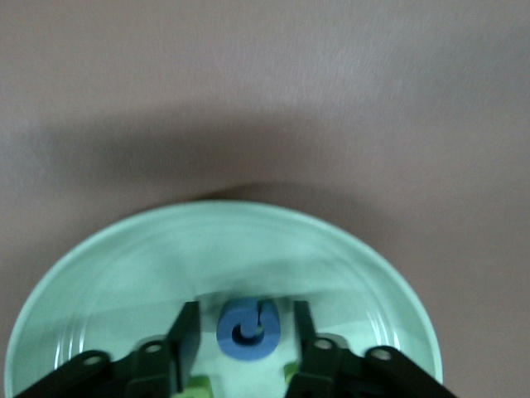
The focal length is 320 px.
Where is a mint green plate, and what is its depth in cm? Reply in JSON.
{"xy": [117, 292], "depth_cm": 15.5}
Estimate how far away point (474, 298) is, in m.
0.165
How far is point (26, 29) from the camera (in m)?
0.131
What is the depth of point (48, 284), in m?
0.130
